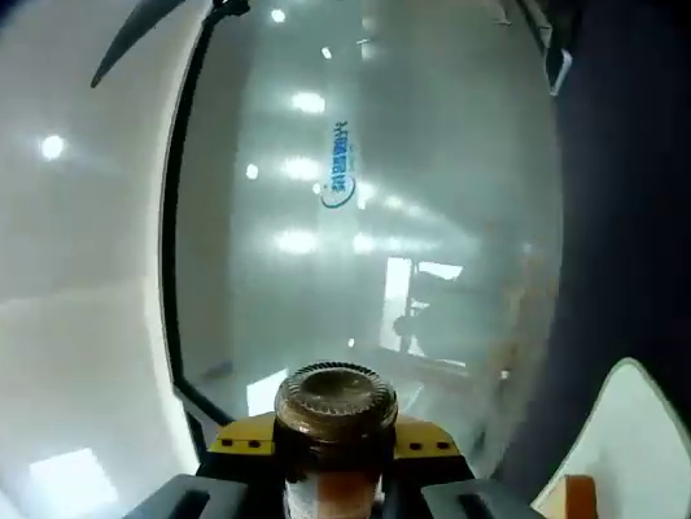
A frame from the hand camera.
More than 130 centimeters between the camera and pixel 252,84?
No
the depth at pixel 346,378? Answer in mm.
90
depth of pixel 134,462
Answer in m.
0.91
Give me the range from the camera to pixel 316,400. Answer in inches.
3
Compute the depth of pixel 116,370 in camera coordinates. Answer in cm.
96
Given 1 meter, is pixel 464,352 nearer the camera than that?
Yes
